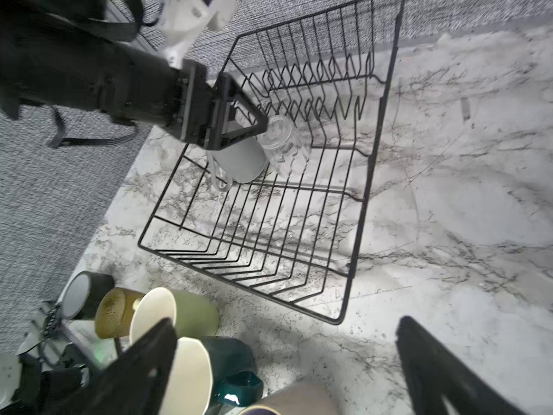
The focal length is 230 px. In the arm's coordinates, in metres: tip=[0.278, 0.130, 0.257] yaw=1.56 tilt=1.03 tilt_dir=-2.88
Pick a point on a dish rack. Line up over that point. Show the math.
Dish rack: pixel (272, 237)
Spot straight below the gripper: (366, 339)
Error right in the image ≈ -0.138 m
Error up in the image ≈ 0.148 m
Image right, in the arm's axes = (cos(yaw), sin(yaw)) = (cos(1.56), sin(1.56)) = (0.011, 1.000)
Image up, in the arm's axes = (-sin(yaw), cos(yaw)) = (-1.000, 0.011)
Move = error right × image right + error up × image up = -0.138 × (0.011, 1.000) + 0.148 × (-1.000, 0.011) = (-0.150, -0.136) m
Target = tip + move = (0.278, 0.130) + (-0.150, -0.136) = (0.128, -0.006) m
Length of the move = √((-0.150)² + (-0.136)²) = 0.202 m
Already lined up (within 0.02 m)? 0.202 ≥ 0.02, so no
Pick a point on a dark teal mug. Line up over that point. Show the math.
Dark teal mug: pixel (212, 378)
Spot straight below the gripper: (366, 339)
Error right in the image ≈ -0.146 m
Error up in the image ≈ -0.035 m
Image right, in the arm's axes = (cos(yaw), sin(yaw)) = (cos(1.56), sin(1.56)) = (0.011, 1.000)
Image up, in the arm's axes = (-sin(yaw), cos(yaw)) = (-1.000, 0.011)
Move = error right × image right + error up × image up = -0.146 × (0.011, 1.000) + (-0.035) × (-1.000, 0.011) = (0.033, -0.146) m
Target = tip + move = (0.278, 0.130) + (0.033, -0.146) = (0.311, -0.016) m
Length of the move = √(0.033² + (-0.146)²) = 0.150 m
Already lined up (within 0.02 m)? 0.150 ≥ 0.02, so no
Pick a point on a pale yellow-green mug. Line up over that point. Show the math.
Pale yellow-green mug: pixel (191, 312)
Spot straight below the gripper: (366, 339)
Error right in the image ≈ -0.228 m
Error up in the image ≈ 0.031 m
Image right, in the arm's axes = (cos(yaw), sin(yaw)) = (cos(1.56), sin(1.56)) = (0.011, 1.000)
Image up, in the arm's axes = (-sin(yaw), cos(yaw)) = (-1.000, 0.011)
Move = error right × image right + error up × image up = -0.228 × (0.011, 1.000) + 0.031 × (-1.000, 0.011) = (-0.034, -0.228) m
Target = tip + move = (0.278, 0.130) + (-0.034, -0.228) = (0.244, -0.098) m
Length of the move = √((-0.034)² + (-0.228)²) = 0.231 m
Already lined up (within 0.02 m)? 0.231 ≥ 0.02, so no
